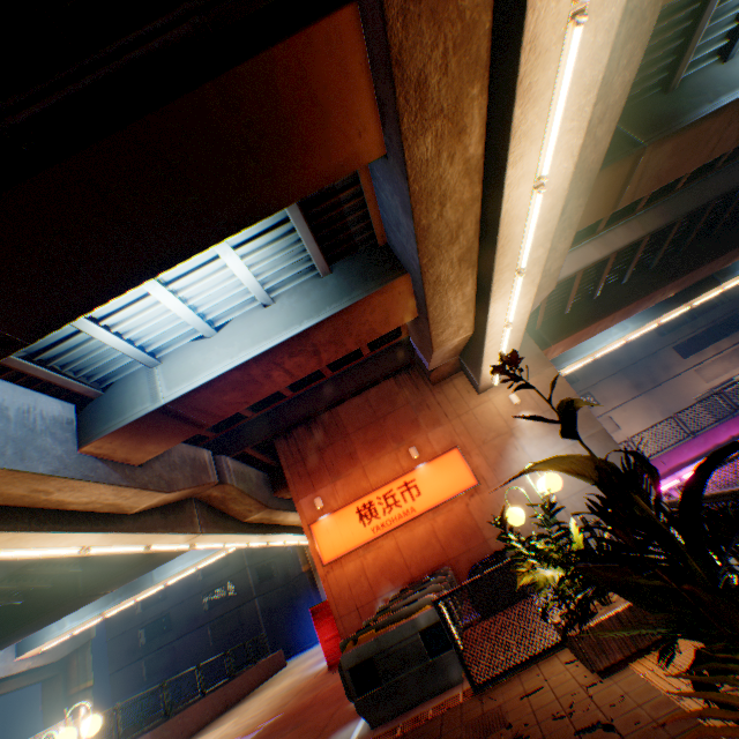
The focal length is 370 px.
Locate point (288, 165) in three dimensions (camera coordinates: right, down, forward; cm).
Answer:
(-131, -328, 595)

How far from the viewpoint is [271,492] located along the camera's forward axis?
761 inches

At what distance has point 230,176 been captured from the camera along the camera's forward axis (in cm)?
570

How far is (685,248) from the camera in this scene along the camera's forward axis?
65.4 feet

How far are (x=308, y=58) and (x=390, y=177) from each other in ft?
7.70

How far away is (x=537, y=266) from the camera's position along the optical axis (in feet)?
29.5

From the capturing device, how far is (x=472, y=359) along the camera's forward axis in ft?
44.5

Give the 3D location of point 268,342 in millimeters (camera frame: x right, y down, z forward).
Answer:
(-2621, -704, 9586)

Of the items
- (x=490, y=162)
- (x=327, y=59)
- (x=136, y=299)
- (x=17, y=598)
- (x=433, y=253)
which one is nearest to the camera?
(x=327, y=59)

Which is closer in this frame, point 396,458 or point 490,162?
point 490,162

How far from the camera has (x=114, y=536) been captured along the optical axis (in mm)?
11305

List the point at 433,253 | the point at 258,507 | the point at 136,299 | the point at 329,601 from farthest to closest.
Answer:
the point at 258,507, the point at 329,601, the point at 136,299, the point at 433,253

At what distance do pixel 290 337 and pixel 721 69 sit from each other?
534 inches

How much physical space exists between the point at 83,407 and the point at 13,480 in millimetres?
2454

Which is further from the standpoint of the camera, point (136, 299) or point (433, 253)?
point (136, 299)

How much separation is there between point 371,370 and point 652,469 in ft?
50.5

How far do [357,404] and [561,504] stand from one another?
8.81m

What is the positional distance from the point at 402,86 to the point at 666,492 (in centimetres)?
695

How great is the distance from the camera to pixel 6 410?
825cm

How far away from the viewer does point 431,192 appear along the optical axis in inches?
258

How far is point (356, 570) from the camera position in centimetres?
1395

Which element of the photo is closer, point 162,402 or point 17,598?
point 162,402

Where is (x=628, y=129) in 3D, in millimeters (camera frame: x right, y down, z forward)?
(6868, -6348, 9789)
